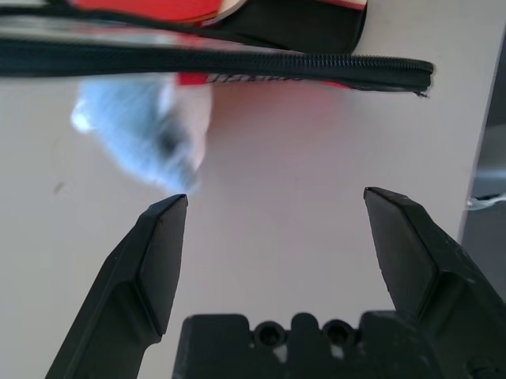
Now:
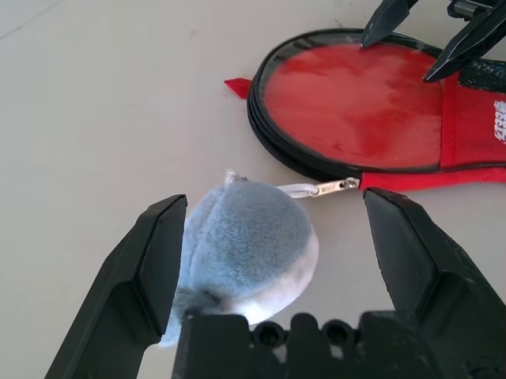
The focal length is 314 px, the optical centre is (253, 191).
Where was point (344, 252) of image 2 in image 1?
[292, 127]
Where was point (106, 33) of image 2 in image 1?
out of view
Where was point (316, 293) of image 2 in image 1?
[265, 161]
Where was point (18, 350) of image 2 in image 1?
out of view
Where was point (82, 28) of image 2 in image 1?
out of view
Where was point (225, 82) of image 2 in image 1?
out of view
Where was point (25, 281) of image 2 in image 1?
out of view
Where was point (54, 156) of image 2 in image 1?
out of view
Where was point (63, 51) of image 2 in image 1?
out of view
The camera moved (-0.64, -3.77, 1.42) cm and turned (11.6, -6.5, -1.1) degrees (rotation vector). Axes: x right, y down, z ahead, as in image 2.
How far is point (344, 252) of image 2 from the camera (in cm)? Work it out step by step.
In image 1: (292, 127)
Lens distortion: small
Corrected for the turn = (292, 127) rotated by (-11.6, 6.5, 1.1) degrees = (328, 192)
Shift in y = 192 - 252 = -60 px
Pixels from centre = 192 - 191 = 1 px
Depth = (focal length · move down - pixels from centre · move ahead) / shift = (314 · (-3.77) - 1 · 1.42) / (-60) = (-1183.78 - 1.42) / (-60) = -1185.2 / (-60) = 19.8 cm
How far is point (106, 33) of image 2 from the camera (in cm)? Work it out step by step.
In image 1: out of view, so can't triangulate
Depth by eye ≈ 33.5 cm
